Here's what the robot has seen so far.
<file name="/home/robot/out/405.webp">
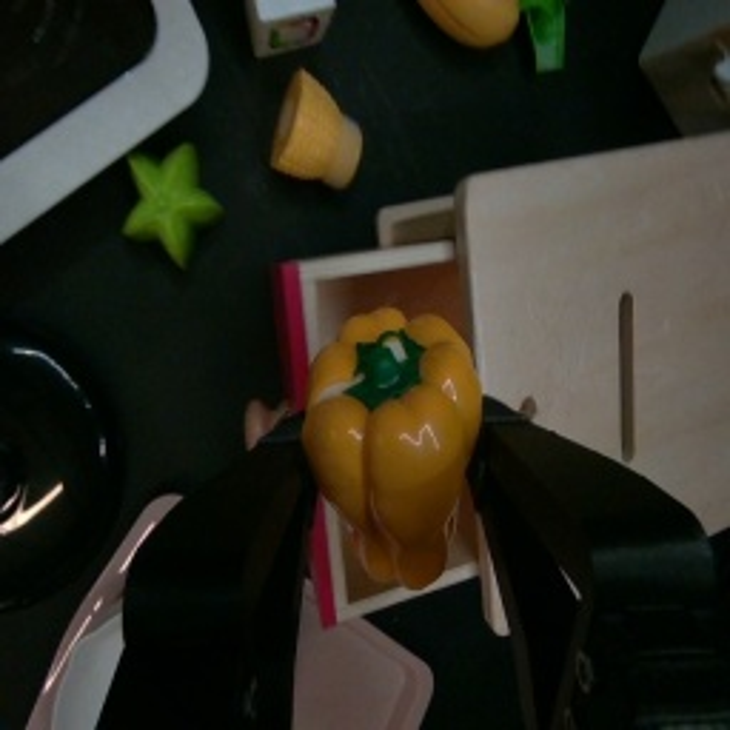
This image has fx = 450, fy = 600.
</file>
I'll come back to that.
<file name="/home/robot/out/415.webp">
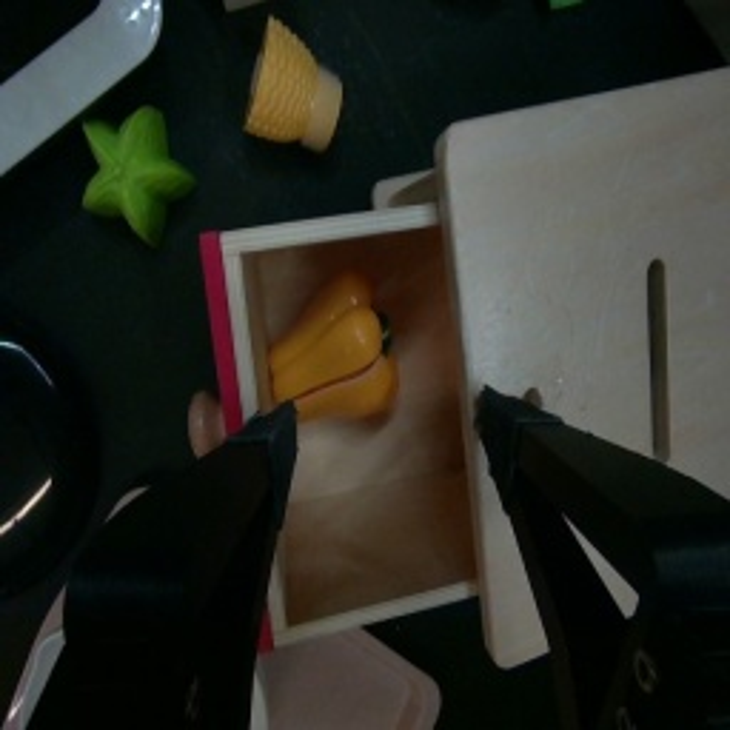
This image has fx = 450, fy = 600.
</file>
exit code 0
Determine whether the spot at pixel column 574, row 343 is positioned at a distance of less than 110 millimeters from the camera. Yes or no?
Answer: No
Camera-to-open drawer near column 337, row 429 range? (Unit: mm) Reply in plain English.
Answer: In this image, the depth of the open drawer near column 337, row 429 is roughly 240 millimeters.
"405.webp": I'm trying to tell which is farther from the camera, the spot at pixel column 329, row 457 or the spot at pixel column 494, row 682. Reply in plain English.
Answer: Between the spot at pixel column 494, row 682 and the spot at pixel column 329, row 457, the one that lies farther from the camera is the spot at pixel column 494, row 682.
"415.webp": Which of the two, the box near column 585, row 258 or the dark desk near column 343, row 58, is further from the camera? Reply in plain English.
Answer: Of the box near column 585, row 258 and the dark desk near column 343, row 58, the one with the larger depth is the dark desk.
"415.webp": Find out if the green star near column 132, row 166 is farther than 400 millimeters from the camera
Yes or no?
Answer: No
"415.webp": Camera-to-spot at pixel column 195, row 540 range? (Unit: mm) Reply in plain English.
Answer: The spot at pixel column 195, row 540 lies at roughly 76 millimeters from the camera.
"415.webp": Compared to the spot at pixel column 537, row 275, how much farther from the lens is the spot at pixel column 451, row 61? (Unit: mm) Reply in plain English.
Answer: From the viewpoint, the spot at pixel column 451, row 61 is farther than the spot at pixel column 537, row 275 by approximately 92 millimeters.
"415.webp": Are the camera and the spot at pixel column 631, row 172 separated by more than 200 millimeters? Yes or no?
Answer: No
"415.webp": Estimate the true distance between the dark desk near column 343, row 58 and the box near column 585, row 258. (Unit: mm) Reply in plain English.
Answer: The Euclidean distance from the dark desk near column 343, row 58 to the box near column 585, row 258 measures 151 millimeters.
